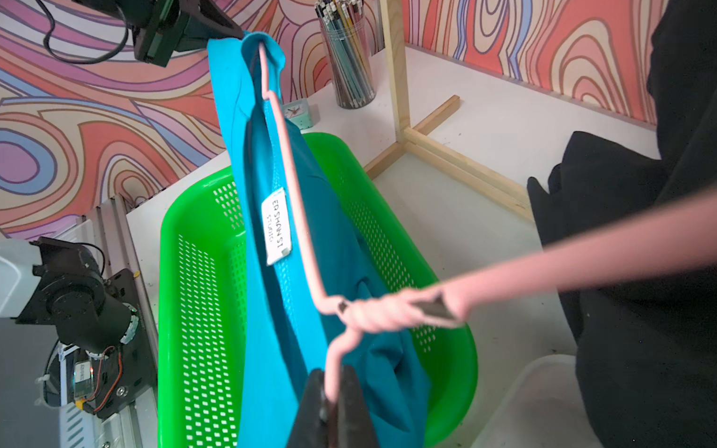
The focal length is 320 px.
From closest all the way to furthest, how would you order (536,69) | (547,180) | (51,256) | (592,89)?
(51,256), (547,180), (592,89), (536,69)

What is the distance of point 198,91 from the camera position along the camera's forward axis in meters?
0.608

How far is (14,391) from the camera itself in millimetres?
395

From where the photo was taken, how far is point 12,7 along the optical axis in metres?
0.390

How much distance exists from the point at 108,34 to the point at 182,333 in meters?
0.479

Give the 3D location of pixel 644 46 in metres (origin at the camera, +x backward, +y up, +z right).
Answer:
(-0.466, 0.237, 0.404)

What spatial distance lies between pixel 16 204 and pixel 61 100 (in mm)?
193

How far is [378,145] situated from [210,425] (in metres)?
0.440

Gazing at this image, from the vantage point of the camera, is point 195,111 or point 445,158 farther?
point 195,111

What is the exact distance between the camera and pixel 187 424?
0.276 m

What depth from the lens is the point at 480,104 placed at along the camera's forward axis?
0.581 metres

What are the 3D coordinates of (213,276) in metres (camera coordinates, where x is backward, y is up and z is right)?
(-0.432, -0.068, -0.203)

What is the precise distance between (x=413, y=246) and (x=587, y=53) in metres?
0.466

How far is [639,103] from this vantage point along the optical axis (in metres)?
0.507

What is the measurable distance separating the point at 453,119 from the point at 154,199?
0.577 metres

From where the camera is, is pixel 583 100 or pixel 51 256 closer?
pixel 51 256

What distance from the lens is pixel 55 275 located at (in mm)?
312

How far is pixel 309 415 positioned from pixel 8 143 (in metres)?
0.689

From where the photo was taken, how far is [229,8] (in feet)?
1.843

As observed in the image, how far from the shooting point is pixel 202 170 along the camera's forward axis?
60.6 cm

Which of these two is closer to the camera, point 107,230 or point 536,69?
point 107,230

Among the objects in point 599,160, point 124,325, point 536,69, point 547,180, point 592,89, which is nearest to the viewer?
point 599,160

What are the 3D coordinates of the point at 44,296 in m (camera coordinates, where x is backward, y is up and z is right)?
(-0.310, -0.070, -0.327)
